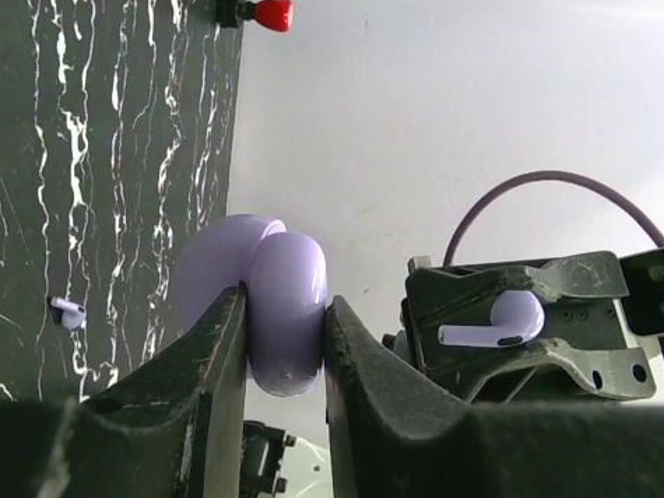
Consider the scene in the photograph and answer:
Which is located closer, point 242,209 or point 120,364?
point 120,364

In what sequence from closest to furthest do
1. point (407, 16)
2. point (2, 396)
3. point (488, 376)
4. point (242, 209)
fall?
point (488, 376) < point (2, 396) < point (407, 16) < point (242, 209)

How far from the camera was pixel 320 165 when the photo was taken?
761 millimetres

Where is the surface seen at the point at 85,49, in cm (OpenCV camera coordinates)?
(-15.3, -12.4, 32.4)

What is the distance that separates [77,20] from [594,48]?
62.2 centimetres

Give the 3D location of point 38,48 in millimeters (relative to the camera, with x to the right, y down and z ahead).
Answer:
(-157, -108, 278)

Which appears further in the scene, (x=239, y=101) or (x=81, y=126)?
(x=239, y=101)

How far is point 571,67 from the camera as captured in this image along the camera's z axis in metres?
0.700

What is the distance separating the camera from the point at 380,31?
70.8cm

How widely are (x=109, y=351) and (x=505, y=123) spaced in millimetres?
556

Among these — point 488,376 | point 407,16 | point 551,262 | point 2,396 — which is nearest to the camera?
point 488,376

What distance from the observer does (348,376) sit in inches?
3.50

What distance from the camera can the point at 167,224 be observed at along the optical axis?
52.6cm

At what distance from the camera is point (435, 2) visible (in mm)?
694

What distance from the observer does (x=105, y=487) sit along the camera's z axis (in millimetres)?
46

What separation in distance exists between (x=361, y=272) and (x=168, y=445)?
2.463ft

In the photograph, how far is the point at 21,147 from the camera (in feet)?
0.916

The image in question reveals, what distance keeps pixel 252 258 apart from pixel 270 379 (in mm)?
32

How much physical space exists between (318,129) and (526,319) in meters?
0.607

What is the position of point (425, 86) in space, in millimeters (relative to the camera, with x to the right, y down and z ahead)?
(122, -214, 722)

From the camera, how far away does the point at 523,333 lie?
173 millimetres

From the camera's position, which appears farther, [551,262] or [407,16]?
[407,16]

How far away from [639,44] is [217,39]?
513 millimetres
